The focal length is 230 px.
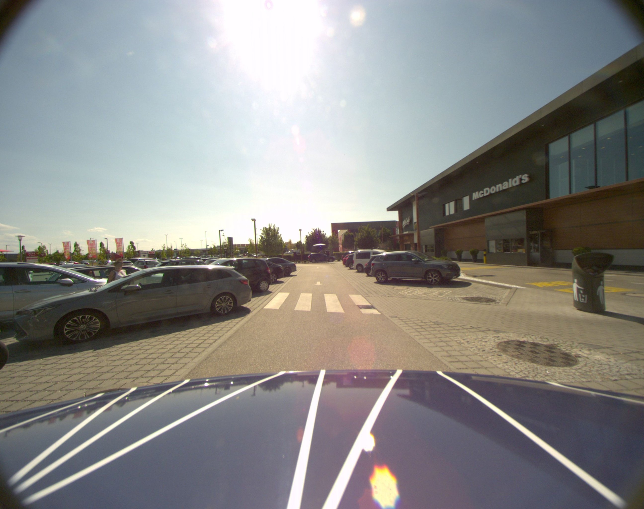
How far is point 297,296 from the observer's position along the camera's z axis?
967 centimetres

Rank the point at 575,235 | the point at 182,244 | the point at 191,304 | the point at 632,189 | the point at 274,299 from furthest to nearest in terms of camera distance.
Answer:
the point at 182,244, the point at 575,235, the point at 632,189, the point at 274,299, the point at 191,304

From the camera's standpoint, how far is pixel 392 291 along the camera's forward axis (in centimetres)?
1014

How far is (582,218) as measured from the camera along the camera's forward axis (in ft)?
41.7

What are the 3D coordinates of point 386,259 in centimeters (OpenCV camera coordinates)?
(331, 13, 1190)

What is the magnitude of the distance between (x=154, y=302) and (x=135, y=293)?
414mm

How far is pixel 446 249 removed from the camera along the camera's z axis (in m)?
26.1

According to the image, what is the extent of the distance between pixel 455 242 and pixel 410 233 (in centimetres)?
1154

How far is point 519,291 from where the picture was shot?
8320 millimetres

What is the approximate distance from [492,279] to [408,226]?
26.3 meters

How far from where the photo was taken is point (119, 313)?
476 cm

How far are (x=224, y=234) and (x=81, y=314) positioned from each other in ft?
146

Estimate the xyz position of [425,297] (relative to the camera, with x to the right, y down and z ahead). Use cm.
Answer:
(387, 152, 855)

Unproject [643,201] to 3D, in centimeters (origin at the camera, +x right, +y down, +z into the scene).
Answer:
(1455, -253, 1027)

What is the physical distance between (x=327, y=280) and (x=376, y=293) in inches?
209

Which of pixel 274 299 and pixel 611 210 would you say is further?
pixel 611 210

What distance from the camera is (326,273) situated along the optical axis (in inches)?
779

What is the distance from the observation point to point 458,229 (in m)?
23.9

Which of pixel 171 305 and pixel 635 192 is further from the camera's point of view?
pixel 635 192

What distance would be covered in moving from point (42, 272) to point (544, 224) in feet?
77.6

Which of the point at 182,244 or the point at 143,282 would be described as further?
the point at 182,244

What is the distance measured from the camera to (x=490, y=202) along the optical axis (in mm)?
19220

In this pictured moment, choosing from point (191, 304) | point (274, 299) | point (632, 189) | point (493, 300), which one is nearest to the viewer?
point (191, 304)
